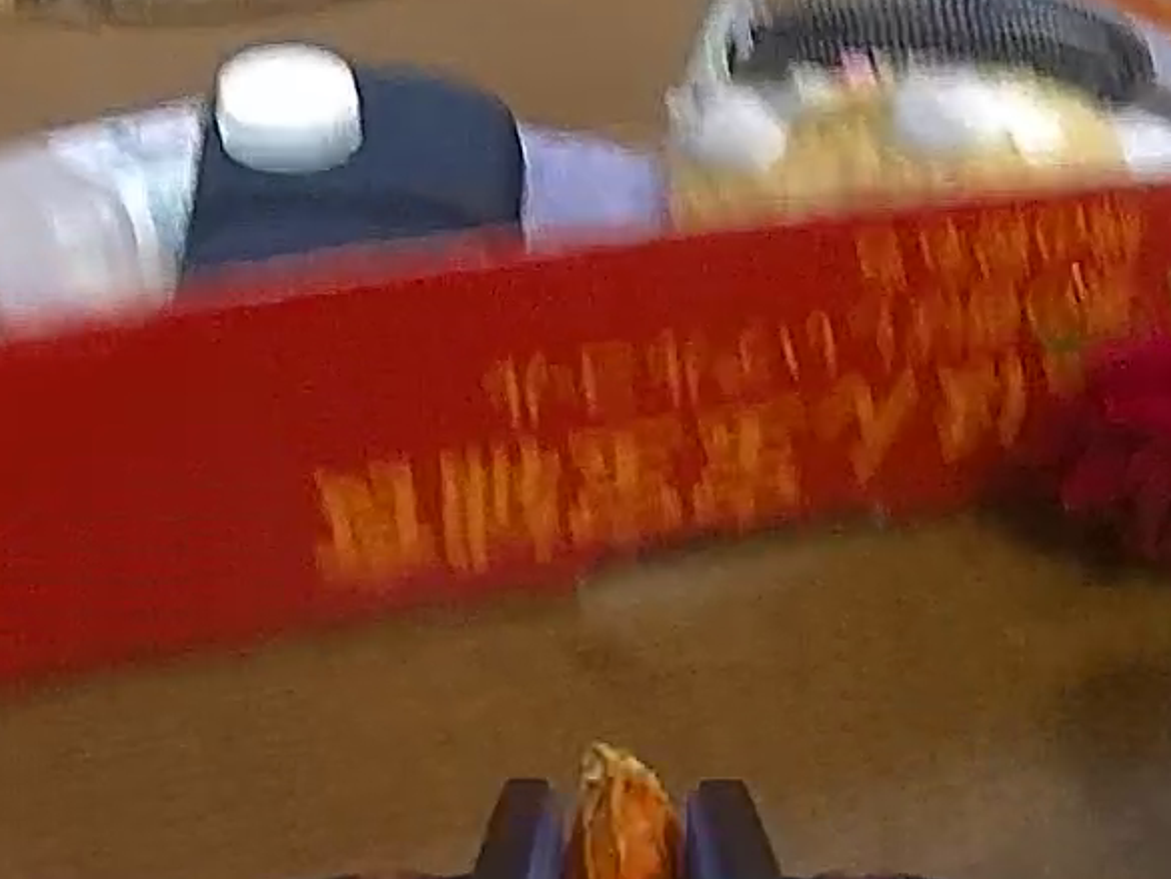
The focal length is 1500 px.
So the gripper opens to 0.014 m. Is the white cap near [287, 101] narrow enough for it? Return JSON.
Answer: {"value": false}
If the white cap near [287, 101] is your reference, is the red-and-orange cardboard box near [353, 435] up or down in this image? Return JSON.
Answer: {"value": "down"}
